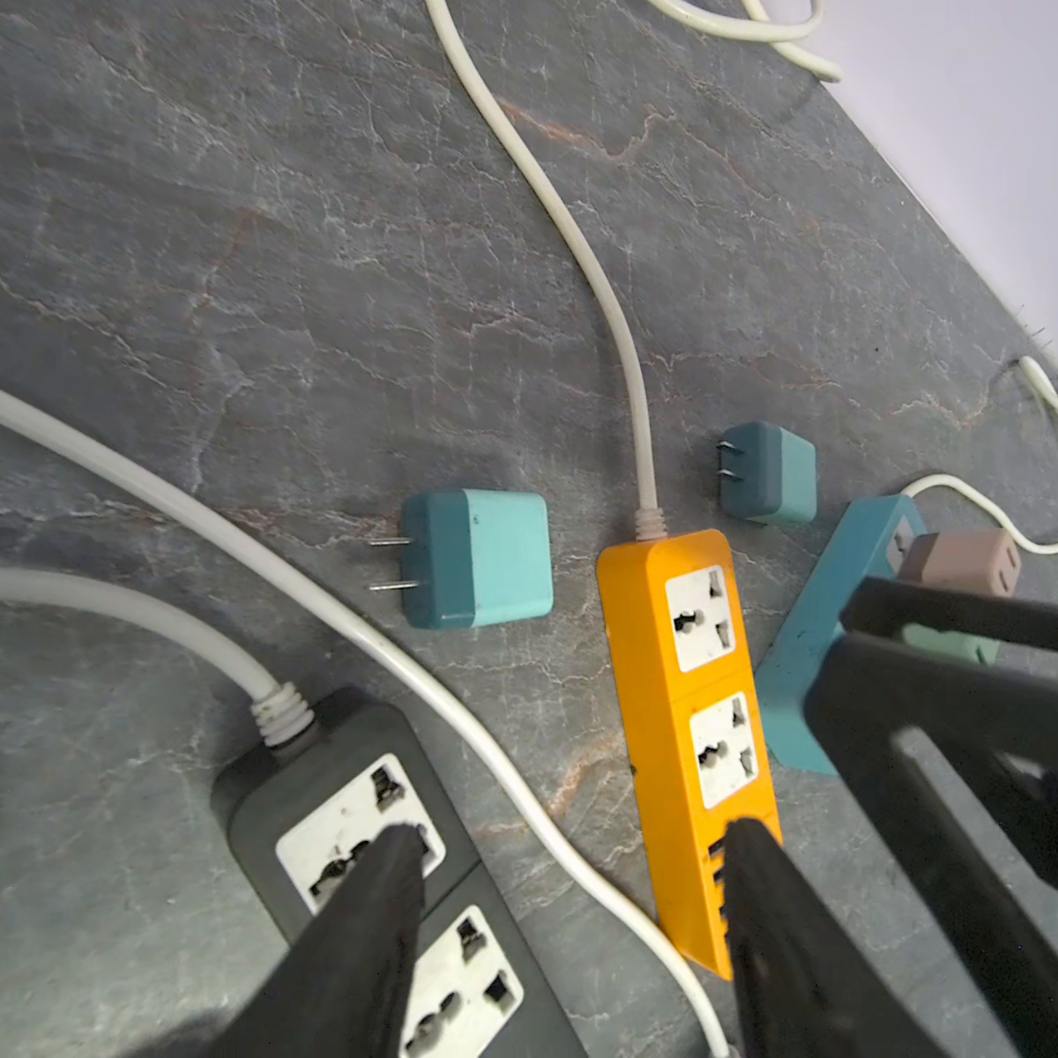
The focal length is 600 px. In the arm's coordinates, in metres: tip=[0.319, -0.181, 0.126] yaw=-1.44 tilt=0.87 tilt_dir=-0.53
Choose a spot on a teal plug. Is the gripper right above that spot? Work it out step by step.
Teal plug: pixel (474, 571)
Spot straight below the gripper: (375, 772)
Error right in the picture: about 0.029 m
Error up in the picture: about 0.052 m
Picture right, in the arm's axes = (cos(yaw), sin(yaw)) = (cos(-1.44), sin(-1.44)) = (0.130, -0.991)
Picture up, in the arm's axes = (-sin(yaw), cos(yaw)) = (0.991, 0.130)
Move = error right * picture right + error up * picture up = 0.029 * (0.130, -0.991) + 0.052 * (0.991, 0.130) = (0.055, -0.022) m
Target = tip + move = (0.319, -0.181) + (0.055, -0.022) = (0.374, -0.203) m
Distance to move = sqrt(0.055^2 + (-0.022)^2) = 0.059 m
Lined up (within 0.02 m)? 0.059 >= 0.02, so no
